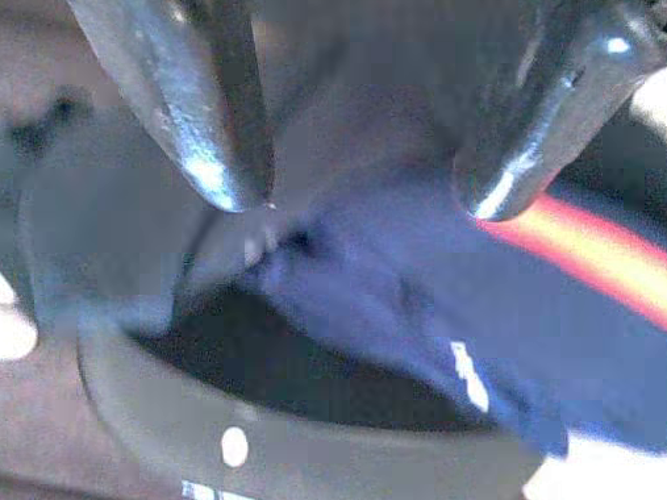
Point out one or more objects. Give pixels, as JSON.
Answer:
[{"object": "navy garment", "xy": [483, 337]}]

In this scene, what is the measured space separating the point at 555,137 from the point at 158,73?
0.170 ft

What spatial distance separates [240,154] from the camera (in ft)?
0.260

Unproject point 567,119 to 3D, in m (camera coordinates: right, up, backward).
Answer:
(0.030, 0.017, -0.066)

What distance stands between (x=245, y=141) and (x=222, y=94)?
0.013 metres

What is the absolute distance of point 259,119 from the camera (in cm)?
8.1

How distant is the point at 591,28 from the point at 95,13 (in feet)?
0.182

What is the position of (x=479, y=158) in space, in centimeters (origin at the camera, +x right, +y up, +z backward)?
(2.4, 1.5, -8.4)

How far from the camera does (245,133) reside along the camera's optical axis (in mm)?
77

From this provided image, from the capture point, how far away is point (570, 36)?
5.9cm

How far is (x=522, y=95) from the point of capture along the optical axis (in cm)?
6.8

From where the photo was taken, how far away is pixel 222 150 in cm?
7.6

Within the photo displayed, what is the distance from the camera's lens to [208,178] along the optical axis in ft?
0.272

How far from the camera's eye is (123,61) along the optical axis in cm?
6.1
